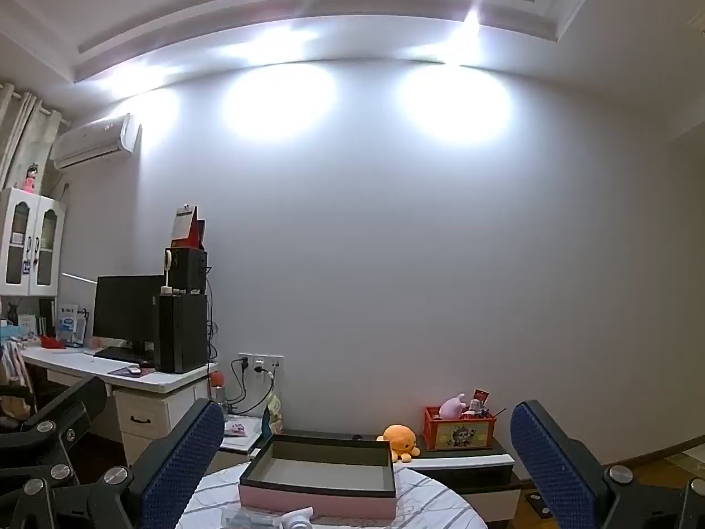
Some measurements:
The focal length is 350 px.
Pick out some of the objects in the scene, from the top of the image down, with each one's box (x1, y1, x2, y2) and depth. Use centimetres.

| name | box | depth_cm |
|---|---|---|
| black computer tower | [168, 247, 207, 293] | 145.6 |
| black computer monitor | [93, 275, 164, 351] | 156.3 |
| black computer tower | [153, 294, 209, 373] | 142.2 |
| plush doll toy | [439, 393, 468, 420] | 154.7 |
| red storage box | [423, 406, 497, 451] | 149.6 |
| orange plush toy | [377, 425, 420, 463] | 141.4 |
| pink and black box | [239, 435, 397, 520] | 67.0 |

